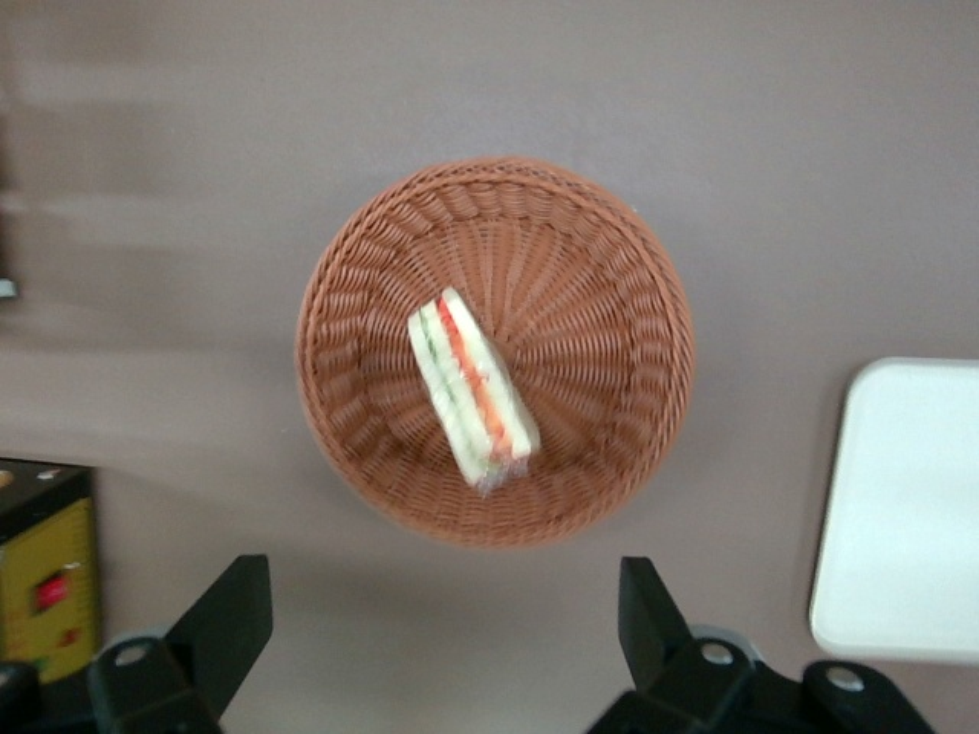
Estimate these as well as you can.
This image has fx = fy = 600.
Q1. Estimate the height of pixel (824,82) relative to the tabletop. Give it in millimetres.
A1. 0

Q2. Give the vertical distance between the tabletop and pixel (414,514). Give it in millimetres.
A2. 48

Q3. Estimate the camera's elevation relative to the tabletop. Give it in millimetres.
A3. 487

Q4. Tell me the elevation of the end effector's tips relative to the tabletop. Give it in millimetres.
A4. 338

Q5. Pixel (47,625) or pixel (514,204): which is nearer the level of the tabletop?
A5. pixel (514,204)

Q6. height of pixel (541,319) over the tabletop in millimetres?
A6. 19

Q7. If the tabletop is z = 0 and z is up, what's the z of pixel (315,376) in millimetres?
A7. 50

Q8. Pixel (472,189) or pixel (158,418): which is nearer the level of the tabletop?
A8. pixel (158,418)

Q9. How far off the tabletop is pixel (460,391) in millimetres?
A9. 96

